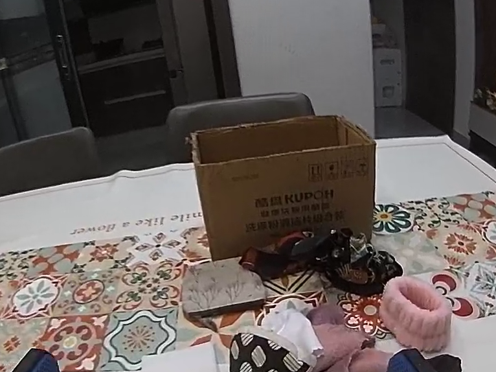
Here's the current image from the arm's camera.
Query: If both were equally far from the lens, would the cardboard box seen at (268, 179) block more of the view behind it than the black-and-white spotted cloth seen at (268, 366)?
[1] yes
[2] no
Result: [1] yes
Query: If the cardboard box seen at (268, 179) and the black-and-white spotted cloth seen at (268, 366) were each packed in a box cut exactly to size, which box would the cardboard box seen at (268, 179) go into, the bigger box or the smaller box?
[1] the bigger box
[2] the smaller box
Result: [1] the bigger box
